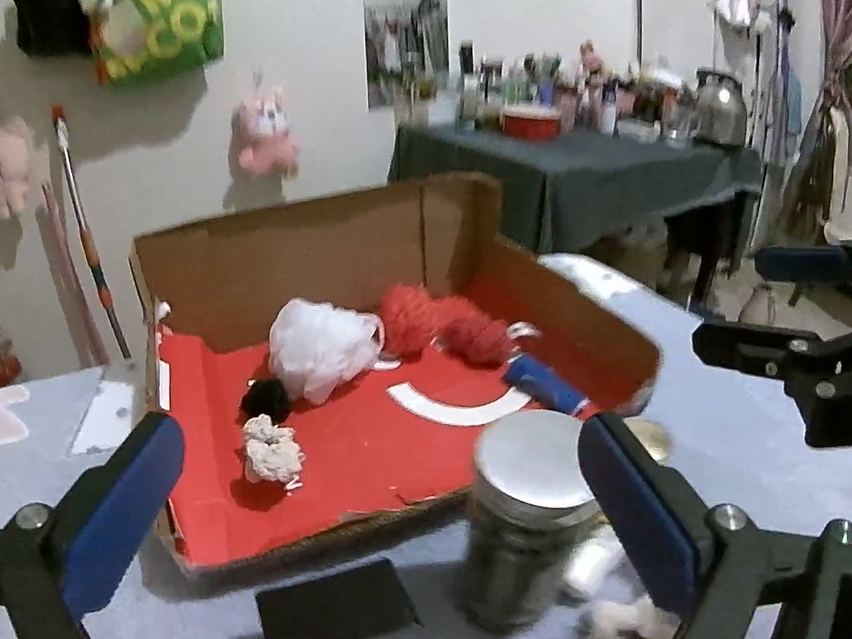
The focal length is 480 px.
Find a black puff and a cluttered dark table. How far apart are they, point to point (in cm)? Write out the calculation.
Black puff: pixel (264, 398), depth ≈ 36.1 cm
Cluttered dark table: pixel (573, 172), depth ≈ 94.9 cm
Gap across the image ≈ 59.6 cm
Depth gap = 94.9 − 36.1 = 58.8 cm
Total distance = √(gap across the image² + depth gap²) = √(59.6² + 58.8²) = 83.7 cm
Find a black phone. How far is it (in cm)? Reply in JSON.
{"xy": [336, 601], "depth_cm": 18.0}
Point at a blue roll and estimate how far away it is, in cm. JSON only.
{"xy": [544, 382], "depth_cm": 37.6}
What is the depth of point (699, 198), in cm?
121.7
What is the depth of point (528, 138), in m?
1.228
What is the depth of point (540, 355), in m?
0.429
